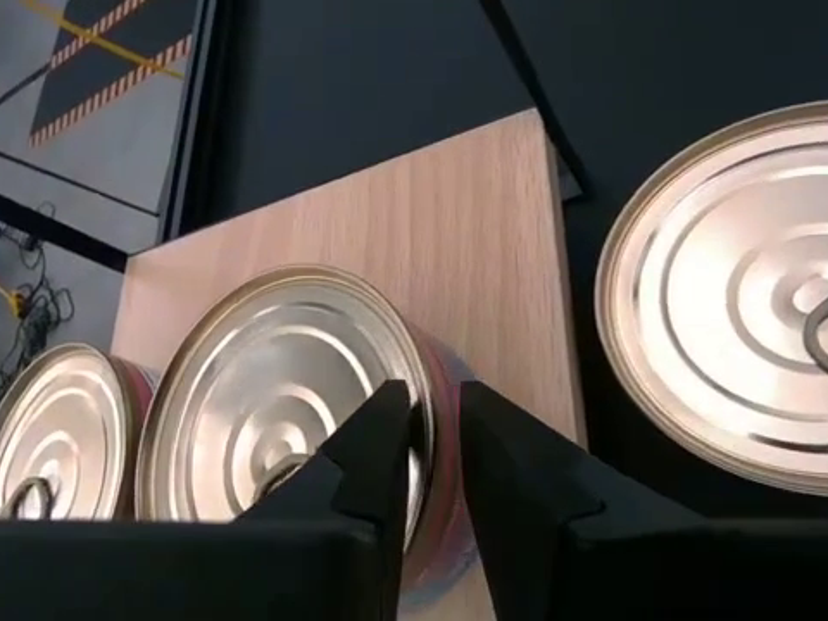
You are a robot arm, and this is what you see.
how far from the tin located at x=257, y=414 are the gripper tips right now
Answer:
Approx. 4.8 cm
